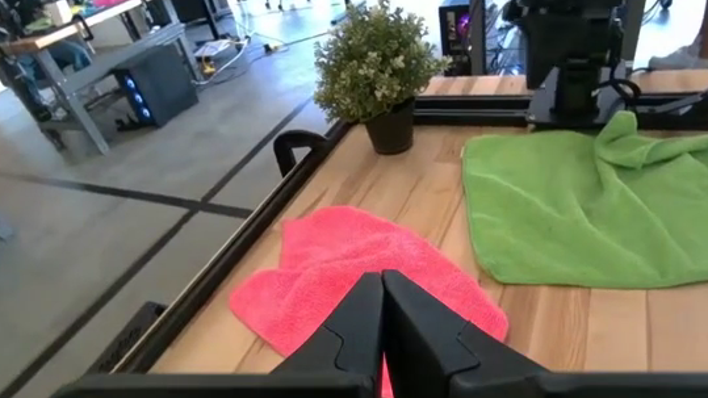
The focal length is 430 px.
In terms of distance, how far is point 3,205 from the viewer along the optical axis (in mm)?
2840

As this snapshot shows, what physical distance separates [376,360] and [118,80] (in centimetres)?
373.7

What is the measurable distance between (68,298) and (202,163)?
1123 mm

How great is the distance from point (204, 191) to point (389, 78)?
2.07 m

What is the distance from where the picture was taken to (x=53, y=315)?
1832 mm

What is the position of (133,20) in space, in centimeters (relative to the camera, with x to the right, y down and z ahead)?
(-187.3, -151.3, 357.3)

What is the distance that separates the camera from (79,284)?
1974 mm

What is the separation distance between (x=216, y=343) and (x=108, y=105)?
352.9 centimetres

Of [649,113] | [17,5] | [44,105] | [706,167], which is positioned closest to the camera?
[706,167]

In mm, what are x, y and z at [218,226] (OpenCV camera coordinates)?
(-678, 139, 2102)

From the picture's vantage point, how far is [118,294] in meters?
1.85

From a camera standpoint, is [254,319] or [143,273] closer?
[254,319]

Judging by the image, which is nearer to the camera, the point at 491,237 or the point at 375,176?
the point at 491,237

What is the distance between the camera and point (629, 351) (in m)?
0.36

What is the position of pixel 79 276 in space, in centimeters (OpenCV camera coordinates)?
(-135.5, 38.2, 202.2)

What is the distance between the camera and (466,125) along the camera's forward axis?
2.344 feet

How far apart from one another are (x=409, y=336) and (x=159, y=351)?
0.46 metres

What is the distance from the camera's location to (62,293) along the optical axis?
6.381ft

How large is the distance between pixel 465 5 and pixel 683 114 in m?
2.24

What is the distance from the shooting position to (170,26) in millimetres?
3593

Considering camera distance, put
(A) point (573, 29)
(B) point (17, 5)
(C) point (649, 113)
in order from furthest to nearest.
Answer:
(B) point (17, 5) > (C) point (649, 113) > (A) point (573, 29)

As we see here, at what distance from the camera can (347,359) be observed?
6.1 centimetres

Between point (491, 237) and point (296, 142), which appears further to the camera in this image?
point (296, 142)
